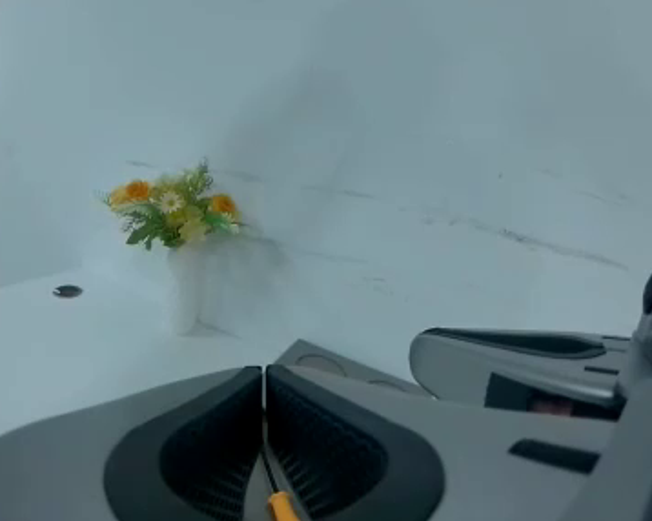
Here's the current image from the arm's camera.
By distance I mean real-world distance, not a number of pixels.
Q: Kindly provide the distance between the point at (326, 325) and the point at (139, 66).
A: 26.9in
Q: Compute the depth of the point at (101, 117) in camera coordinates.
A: 18.5in
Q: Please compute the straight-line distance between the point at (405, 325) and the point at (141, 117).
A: 26.3in
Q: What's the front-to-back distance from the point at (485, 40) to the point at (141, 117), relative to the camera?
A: 4.1in
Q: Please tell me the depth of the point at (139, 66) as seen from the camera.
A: 17.0in
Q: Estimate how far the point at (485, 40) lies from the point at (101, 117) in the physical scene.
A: 32.1in
